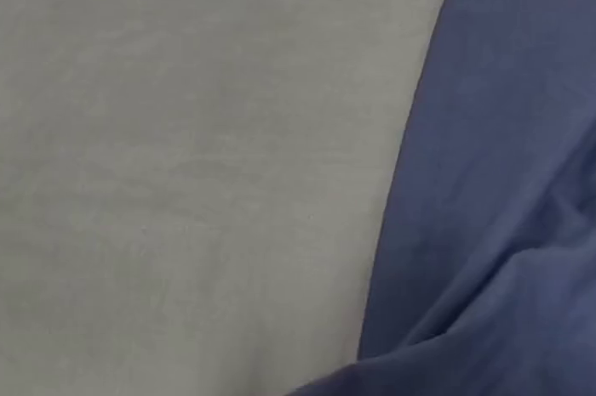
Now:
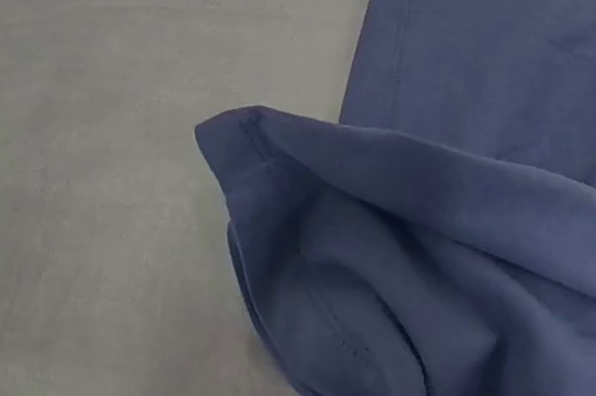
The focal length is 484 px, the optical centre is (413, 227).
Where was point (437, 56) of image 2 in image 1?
[496, 10]
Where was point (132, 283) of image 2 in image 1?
[315, 101]
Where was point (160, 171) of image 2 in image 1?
[330, 54]
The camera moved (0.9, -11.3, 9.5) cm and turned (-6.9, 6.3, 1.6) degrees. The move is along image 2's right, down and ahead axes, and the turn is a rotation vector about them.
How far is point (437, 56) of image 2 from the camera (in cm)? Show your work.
Match in image 1: (496, 10)
Lens distortion: too large to triangulate
Depth ≈ 19.5 cm
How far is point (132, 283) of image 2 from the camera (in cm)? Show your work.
Match in image 1: (315, 101)
Lens distortion: too large to triangulate
Depth ≈ 13.8 cm
